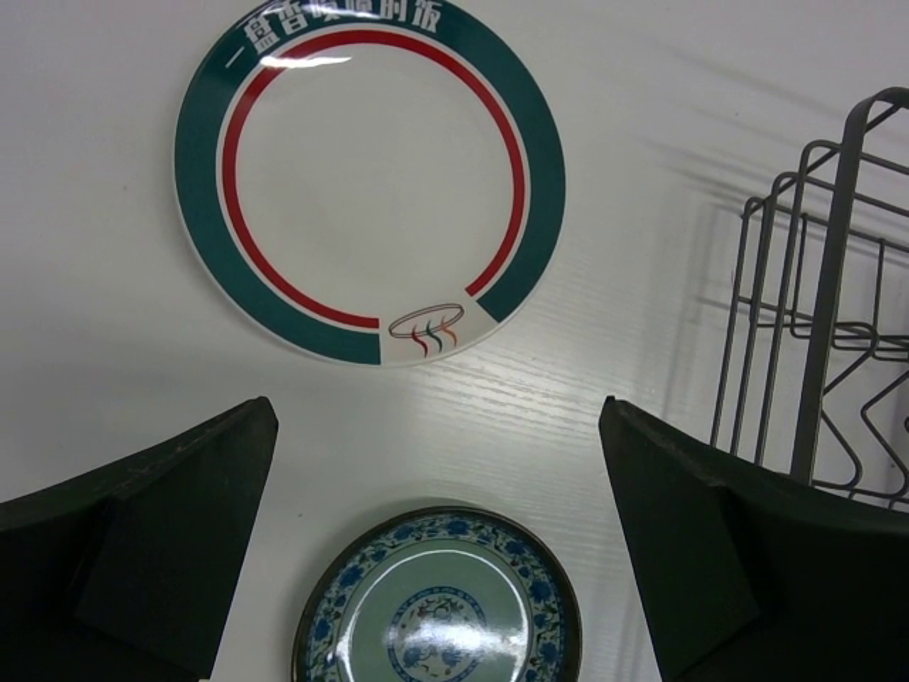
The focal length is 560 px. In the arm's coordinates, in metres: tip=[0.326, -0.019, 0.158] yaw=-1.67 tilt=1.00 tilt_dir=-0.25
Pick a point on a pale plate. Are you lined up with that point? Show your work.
Pale plate: at (371, 166)
Spot straight below the gripper: (380, 408)
Offset right in the image ≈ -0.008 m
Offset up in the image ≈ 0.129 m
Image right, in the arm's axes = (cos(yaw), sin(yaw)) = (cos(-1.67), sin(-1.67)) = (-0.099, -0.995)
Image up, in the arm's axes = (-sin(yaw), cos(yaw)) = (0.995, -0.099)
Move = offset right · image right + offset up · image up = -0.008 · (-0.099, -0.995) + 0.129 · (0.995, -0.099) = (0.129, -0.005) m
Target = tip + move = (0.326, -0.019) + (0.129, -0.005) = (0.455, -0.024) m
Distance to move = √(0.129² + (-0.005)²) = 0.129 m
Lined up (within 0.02 m)? 0.129 ≥ 0.02, so no
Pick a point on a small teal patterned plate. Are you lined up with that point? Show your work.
Small teal patterned plate: at (446, 596)
Spot straight below the gripper: (380, 408)
Offset right in the image ≈ 0.035 m
Offset up in the image ≈ -0.099 m
Image right, in the arm's axes = (cos(yaw), sin(yaw)) = (cos(-1.67), sin(-1.67)) = (-0.099, -0.995)
Image up, in the arm's axes = (-sin(yaw), cos(yaw)) = (0.995, -0.099)
Move = offset right · image right + offset up · image up = 0.035 · (-0.099, -0.995) + (-0.099) · (0.995, -0.099) = (-0.102, -0.025) m
Target = tip + move = (0.326, -0.019) + (-0.102, -0.025) = (0.224, -0.044) m
Distance to move = √((-0.102)² + (-0.025)²) = 0.105 m
Lined up (within 0.02 m)? 0.105 ≥ 0.02, so no
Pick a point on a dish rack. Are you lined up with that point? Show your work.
Dish rack: at (857, 301)
Spot straight below the gripper: (380, 408)
Offset right in the image ≈ 0.311 m
Offset up in the image ≈ 0.066 m
Image right, in the arm's axes = (cos(yaw), sin(yaw)) = (cos(-1.67), sin(-1.67)) = (-0.099, -0.995)
Image up, in the arm's axes = (-sin(yaw), cos(yaw)) = (0.995, -0.099)
Move = offset right · image right + offset up · image up = 0.311 · (-0.099, -0.995) + 0.066 · (0.995, -0.099) = (0.035, -0.316) m
Target = tip + move = (0.326, -0.019) + (0.035, -0.316) = (0.361, -0.335) m
Distance to move = √(0.035² + (-0.316)²) = 0.318 m
Lined up (within 0.02 m)? 0.318 ≥ 0.02, so no
